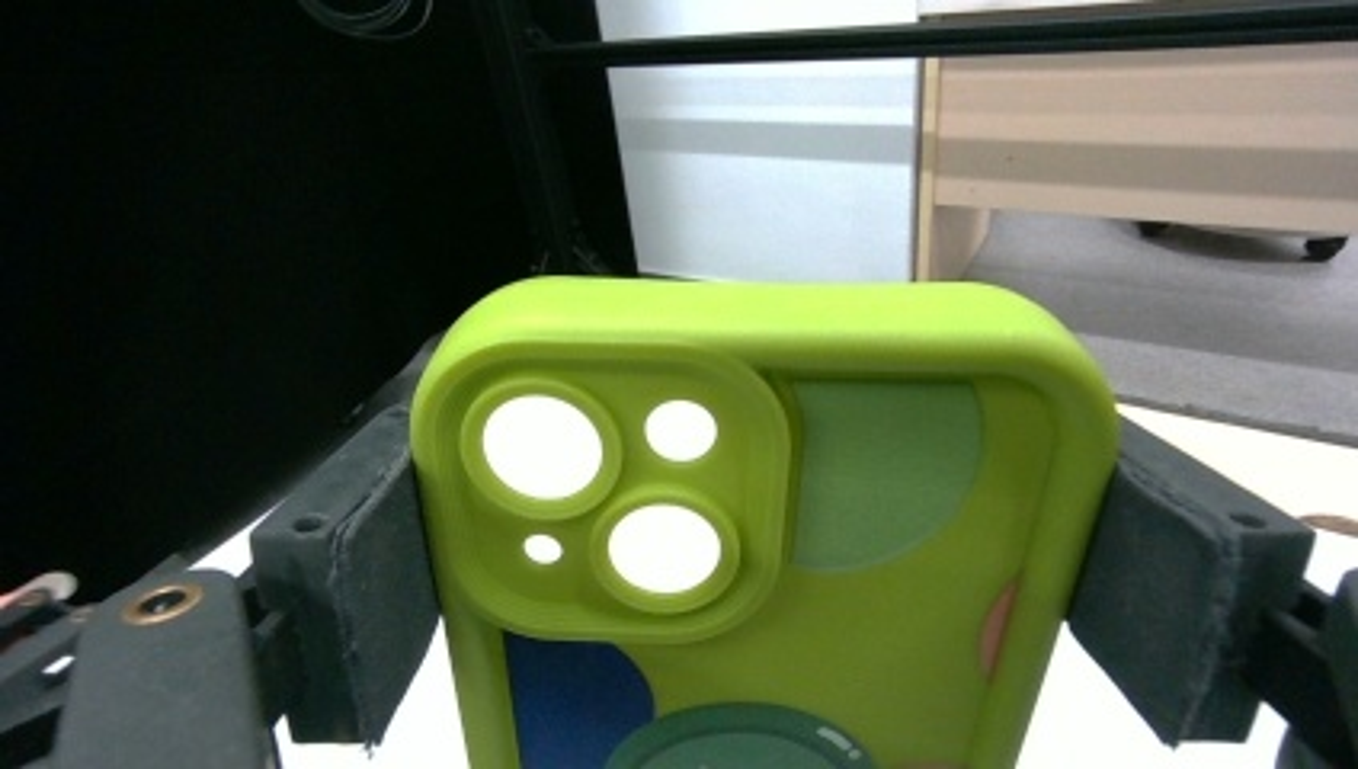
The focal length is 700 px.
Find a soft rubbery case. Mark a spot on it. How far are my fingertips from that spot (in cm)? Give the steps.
Where the fingertips would meet: pixel (732, 423), depth ≈ 11.2 cm
Soft rubbery case: pixel (760, 479), depth ≈ 7.6 cm
Ahead = object depth - fingertip depth = 7.6 - 11.2 = -3.6 cm
Right of the fingertips ≈ 0.0 cm
Down from the fingertips ≈ 0.4 cm
Total distance = sqrt(ahead^2 + right^2 + down^2) = sqrt((-3.6)^2 + 0.0^2 + 0.4^2) = 3.6 cm
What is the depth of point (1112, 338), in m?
1.489
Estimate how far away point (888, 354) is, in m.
0.071
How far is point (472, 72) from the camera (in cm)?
142.7
